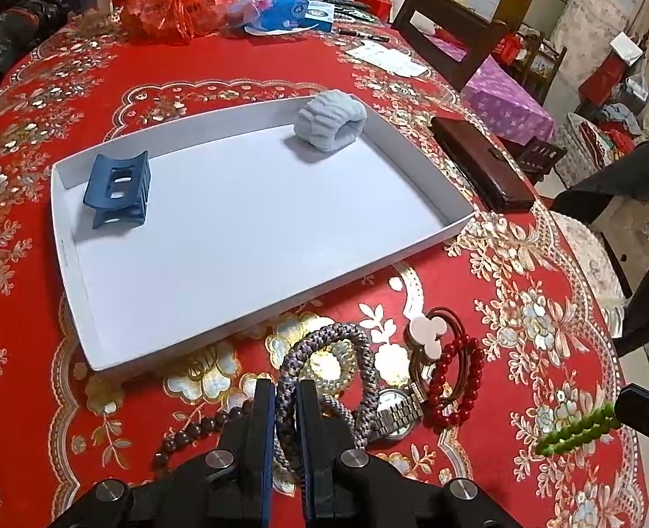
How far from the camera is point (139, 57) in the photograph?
1.467 feet

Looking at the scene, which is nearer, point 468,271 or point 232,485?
point 232,485

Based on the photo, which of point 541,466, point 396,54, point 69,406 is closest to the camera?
point 69,406

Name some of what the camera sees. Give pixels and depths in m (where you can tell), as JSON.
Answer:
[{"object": "shallow white tray", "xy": [230, 230], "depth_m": 0.273}, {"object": "dark bead string", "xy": [186, 437]}, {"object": "white mouse-shaped charm", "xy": [425, 331], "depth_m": 0.258}, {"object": "grey-and-lilac braided bracelet", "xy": [324, 343]}, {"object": "red bead bracelet", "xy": [456, 383]}, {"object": "green bead bracelet", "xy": [577, 433]}]

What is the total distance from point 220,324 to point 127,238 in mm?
122

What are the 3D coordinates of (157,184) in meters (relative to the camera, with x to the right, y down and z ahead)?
(-0.146, -0.075, 0.286)

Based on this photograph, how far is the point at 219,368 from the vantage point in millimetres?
211

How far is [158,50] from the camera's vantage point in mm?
469

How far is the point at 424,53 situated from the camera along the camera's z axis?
742 mm

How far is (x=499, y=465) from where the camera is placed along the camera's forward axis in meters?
0.215

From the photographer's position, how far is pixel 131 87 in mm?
385

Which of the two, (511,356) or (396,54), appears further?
(396,54)

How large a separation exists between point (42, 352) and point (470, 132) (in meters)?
0.553

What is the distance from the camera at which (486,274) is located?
1.054 ft

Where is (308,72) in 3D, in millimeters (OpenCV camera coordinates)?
(-16, -295, 488)

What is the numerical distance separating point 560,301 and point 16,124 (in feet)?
2.316

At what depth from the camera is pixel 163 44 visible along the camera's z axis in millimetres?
487

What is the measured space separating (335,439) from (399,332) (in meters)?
0.184
